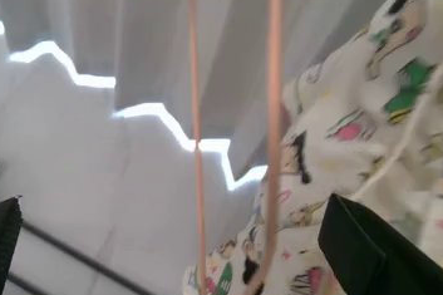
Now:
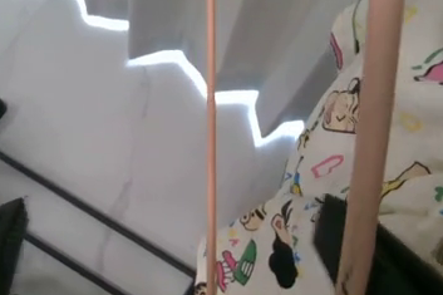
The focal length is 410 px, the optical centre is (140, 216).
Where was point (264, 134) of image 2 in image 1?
[236, 179]
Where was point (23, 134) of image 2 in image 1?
[13, 187]
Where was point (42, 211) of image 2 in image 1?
[31, 258]
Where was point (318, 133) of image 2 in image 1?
[272, 176]
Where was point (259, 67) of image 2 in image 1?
[229, 119]
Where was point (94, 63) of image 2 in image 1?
[79, 121]
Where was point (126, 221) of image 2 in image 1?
[112, 264]
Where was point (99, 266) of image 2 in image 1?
out of view
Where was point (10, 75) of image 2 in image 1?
[1, 133]
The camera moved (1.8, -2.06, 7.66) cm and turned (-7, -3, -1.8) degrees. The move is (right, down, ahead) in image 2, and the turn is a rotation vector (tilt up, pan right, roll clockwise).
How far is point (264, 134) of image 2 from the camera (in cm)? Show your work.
Match in image 1: (236, 179)
Lens distortion: small
With the camera's turn undone = (236, 179) rotated by (7, 3, 1.8) degrees = (263, 130)
Shift in y = 130 - 134 = -4 px, too small to triangulate
Depth by eye ≈ 111.2 cm
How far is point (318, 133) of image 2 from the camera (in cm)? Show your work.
Match in image 1: (272, 176)
Lens distortion: small
With the camera's turn undone = (272, 176) rotated by (7, 3, 1.8) degrees = (301, 128)
Shift in x = 301 - 318 = -17 px
Pixels from centre = 301 - 140 = 161 px
Depth = (focal length · move right - pixels from centre · move ahead) / shift = (410 · 1.8 - 161 · 7.66) / (-17) = (738 - 1233.26) / (-17) = -495.26 / (-17) = 29.1 cm
